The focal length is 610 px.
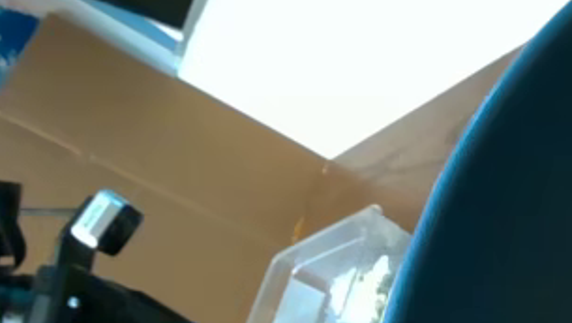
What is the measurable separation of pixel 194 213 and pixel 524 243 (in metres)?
1.081

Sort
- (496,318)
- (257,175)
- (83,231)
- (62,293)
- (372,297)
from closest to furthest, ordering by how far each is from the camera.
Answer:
(496,318), (62,293), (83,231), (372,297), (257,175)

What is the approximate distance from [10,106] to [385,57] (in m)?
0.663

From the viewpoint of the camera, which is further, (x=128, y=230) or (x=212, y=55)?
(x=212, y=55)

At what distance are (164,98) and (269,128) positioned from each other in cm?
21.3

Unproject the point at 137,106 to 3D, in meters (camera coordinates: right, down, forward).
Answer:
(-0.272, -0.102, 1.179)

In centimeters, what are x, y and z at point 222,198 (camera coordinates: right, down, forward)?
(-11.9, 7.2, 119.4)

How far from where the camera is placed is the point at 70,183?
111.0cm

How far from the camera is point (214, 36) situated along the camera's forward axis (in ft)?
3.409

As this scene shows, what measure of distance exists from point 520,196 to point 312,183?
1152 millimetres

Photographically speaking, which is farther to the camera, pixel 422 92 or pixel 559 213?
pixel 422 92

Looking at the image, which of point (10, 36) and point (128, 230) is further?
point (10, 36)

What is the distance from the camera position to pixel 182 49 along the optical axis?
3.755 feet

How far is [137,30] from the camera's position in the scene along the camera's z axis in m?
1.206

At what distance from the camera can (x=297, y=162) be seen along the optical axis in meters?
1.265

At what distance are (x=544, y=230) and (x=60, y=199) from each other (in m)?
1.077

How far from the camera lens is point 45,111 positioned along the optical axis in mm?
1125

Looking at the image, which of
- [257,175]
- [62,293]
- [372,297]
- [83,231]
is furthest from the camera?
[257,175]

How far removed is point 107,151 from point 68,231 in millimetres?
702

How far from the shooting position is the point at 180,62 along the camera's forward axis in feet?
3.883

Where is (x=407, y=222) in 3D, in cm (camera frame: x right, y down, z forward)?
(15.8, 7.8, 77.0)

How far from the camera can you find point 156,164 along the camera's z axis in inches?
45.95

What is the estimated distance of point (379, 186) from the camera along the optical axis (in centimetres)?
92.7
